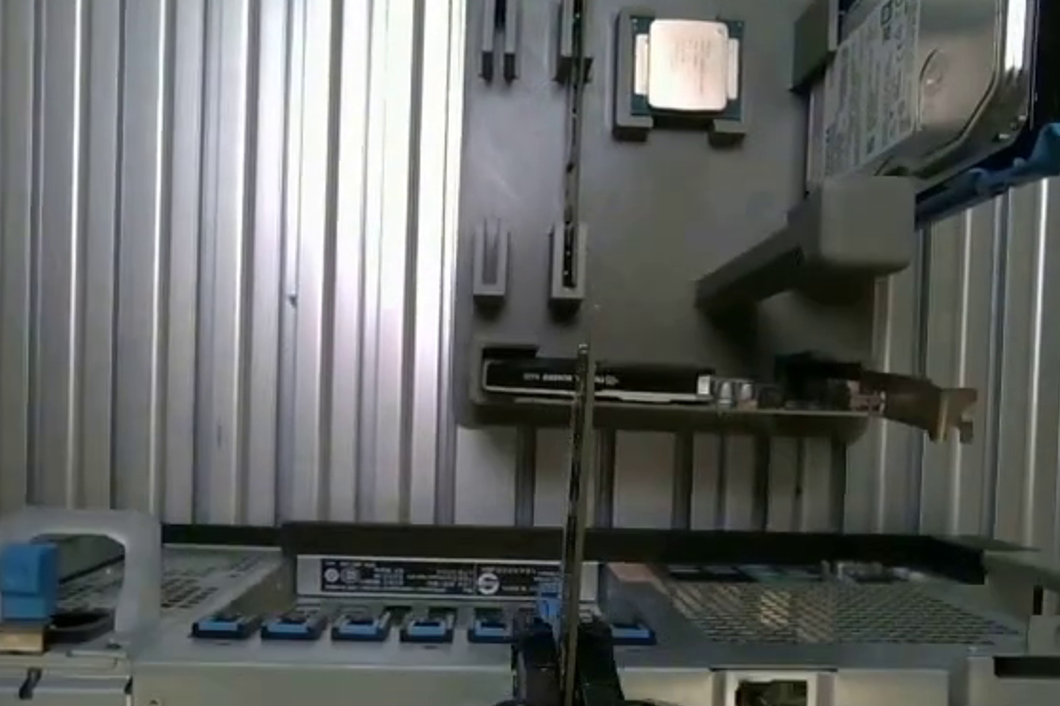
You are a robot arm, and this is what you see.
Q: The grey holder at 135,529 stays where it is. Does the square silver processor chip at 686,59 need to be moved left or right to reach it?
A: Left.
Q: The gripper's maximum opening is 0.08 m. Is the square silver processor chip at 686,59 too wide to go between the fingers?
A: No.
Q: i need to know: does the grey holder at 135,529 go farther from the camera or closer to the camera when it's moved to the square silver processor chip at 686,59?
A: Farther.
